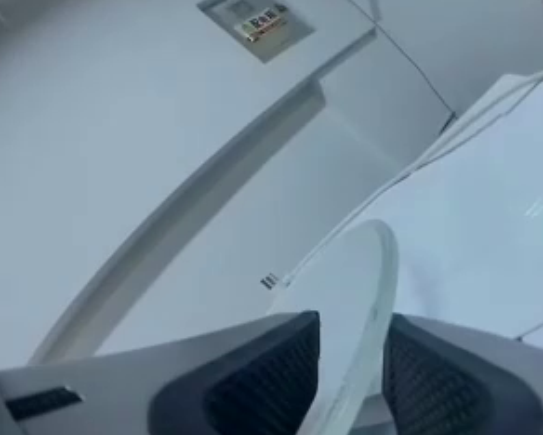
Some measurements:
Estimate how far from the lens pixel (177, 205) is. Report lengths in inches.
49.8
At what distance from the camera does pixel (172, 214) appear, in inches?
49.3
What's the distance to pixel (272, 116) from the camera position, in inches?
55.3
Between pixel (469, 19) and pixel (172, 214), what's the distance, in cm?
181.0
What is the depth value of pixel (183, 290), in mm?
1193
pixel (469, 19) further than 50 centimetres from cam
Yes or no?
Yes.
